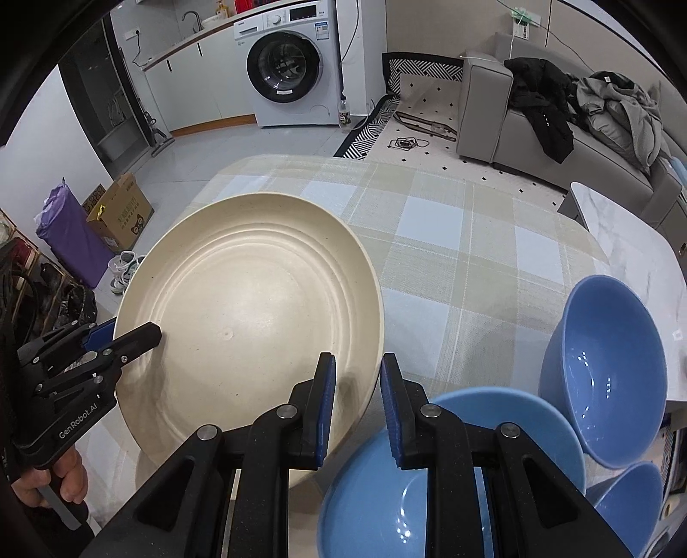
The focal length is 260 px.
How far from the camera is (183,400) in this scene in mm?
129

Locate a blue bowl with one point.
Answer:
(398,493)

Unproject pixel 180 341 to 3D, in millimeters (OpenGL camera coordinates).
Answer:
(-117, -31, -148)

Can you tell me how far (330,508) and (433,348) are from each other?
0.181 metres

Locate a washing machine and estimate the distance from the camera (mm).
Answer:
(292, 81), 1239 mm

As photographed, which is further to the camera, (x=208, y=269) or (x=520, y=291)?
(x=520, y=291)

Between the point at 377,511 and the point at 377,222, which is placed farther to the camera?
the point at 377,222

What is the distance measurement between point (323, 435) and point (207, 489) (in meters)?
0.038

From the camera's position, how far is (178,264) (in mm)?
167

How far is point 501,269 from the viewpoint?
0.955 feet

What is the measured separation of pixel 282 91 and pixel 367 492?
1.905 m

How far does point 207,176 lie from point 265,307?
1.715 metres

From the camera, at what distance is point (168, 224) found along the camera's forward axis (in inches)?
47.02

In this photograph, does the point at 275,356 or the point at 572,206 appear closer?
the point at 275,356

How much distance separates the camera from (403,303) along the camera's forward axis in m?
0.279

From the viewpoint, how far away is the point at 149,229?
3.936 ft

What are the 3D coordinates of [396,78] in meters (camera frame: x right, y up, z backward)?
(0.330, 1.705, -1.515)

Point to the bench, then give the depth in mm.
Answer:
(451,257), 305 mm

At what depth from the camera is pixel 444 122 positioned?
4.910 feet

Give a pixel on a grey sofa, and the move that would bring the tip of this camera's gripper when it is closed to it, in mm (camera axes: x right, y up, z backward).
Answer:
(530, 144), offset (897, 812, -829)

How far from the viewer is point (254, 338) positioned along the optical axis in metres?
0.154
